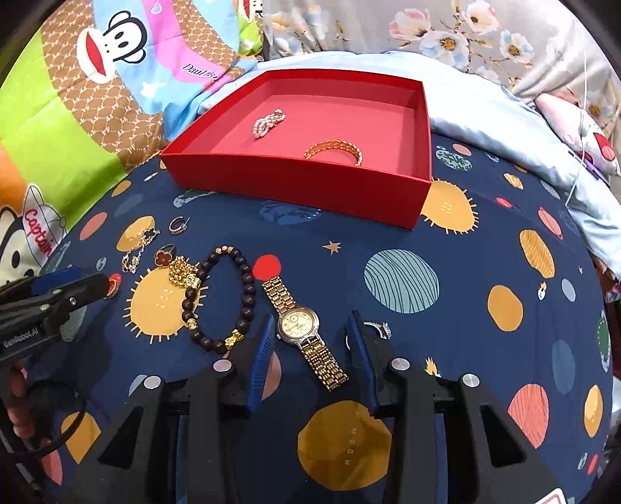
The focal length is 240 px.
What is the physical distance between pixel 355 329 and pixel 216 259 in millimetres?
108

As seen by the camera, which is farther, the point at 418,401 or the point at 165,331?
the point at 165,331

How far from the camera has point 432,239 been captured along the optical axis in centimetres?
16.4

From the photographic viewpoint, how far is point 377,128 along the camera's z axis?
0.249 metres

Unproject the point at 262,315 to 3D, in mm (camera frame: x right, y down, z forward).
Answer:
(-29, 32, 136)

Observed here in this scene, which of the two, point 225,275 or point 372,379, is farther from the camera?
point 225,275

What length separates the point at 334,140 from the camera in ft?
0.747

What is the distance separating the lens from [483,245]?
158 millimetres

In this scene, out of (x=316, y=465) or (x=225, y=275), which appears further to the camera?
(x=225, y=275)

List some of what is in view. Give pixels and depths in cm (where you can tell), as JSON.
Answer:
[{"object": "pale blue sheet", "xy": [485, 101], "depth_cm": 46.5}, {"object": "gold watch", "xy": [301, 328], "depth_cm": 12.4}, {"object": "silver ring", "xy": [379, 330]}, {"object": "gold bracelet", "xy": [333, 149]}, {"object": "red tray", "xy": [295, 182], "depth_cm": 16.8}]

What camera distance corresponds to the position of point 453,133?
276 millimetres

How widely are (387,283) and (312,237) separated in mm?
60

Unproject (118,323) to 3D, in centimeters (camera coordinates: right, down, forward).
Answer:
(-14.3, 4.7, 13.0)

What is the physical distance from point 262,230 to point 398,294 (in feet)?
0.344

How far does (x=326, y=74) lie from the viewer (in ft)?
0.902

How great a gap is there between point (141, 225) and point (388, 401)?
9.78 inches

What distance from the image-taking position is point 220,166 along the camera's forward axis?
0.176 m

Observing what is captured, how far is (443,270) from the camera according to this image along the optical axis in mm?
146
